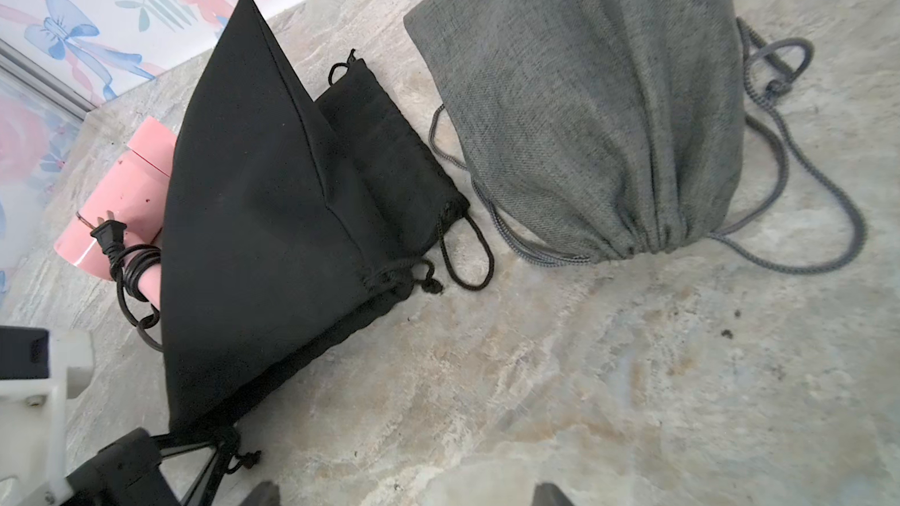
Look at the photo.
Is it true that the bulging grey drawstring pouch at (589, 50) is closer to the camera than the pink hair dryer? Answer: yes
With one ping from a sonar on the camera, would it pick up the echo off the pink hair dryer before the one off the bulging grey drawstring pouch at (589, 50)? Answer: no
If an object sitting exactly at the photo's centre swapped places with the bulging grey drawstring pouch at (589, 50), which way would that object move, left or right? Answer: right
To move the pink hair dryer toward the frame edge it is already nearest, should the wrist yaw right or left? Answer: right
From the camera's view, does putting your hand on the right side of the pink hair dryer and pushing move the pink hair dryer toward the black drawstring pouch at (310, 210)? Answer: no
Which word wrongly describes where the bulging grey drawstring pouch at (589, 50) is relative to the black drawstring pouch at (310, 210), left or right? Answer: left
